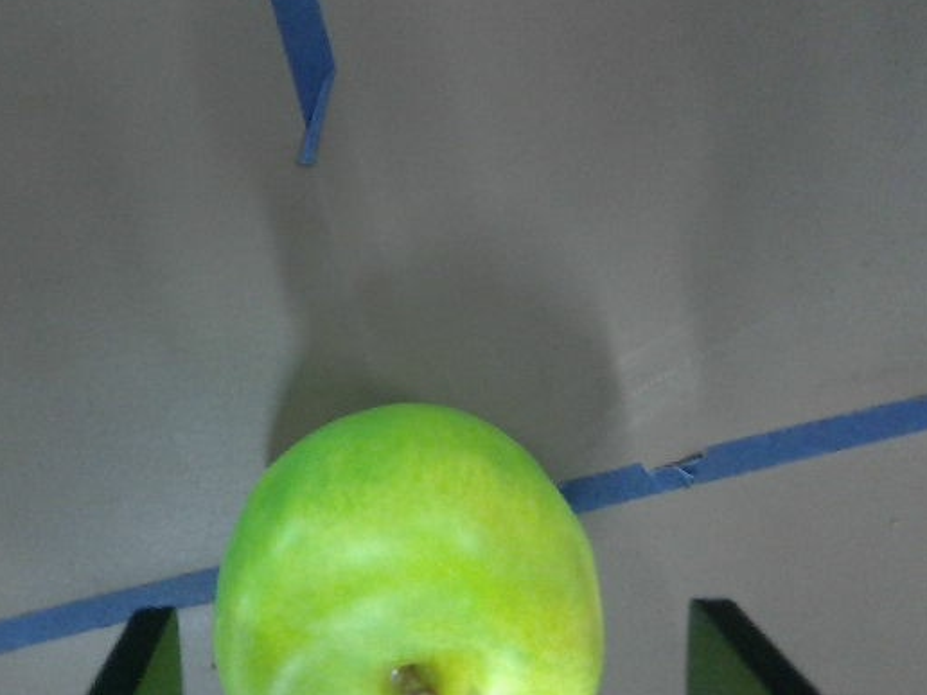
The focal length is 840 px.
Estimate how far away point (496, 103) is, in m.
0.18
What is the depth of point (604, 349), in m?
0.20
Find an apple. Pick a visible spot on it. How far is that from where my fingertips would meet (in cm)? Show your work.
Where the fingertips would meet: pixel (428, 622), depth ≈ 16.0 cm
Apple: pixel (408, 591), depth ≈ 14.9 cm
Ahead = object depth - fingertip depth = 14.9 - 16.0 = -1.1 cm
Right of the fingertips ≈ -0.4 cm
Down from the fingertips ≈ -0.9 cm
Distance = √(ahead² + right² + down²) = √((-1.1)² + (-0.4)² + (-0.9)²) = 1.5 cm
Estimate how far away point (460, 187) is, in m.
0.19
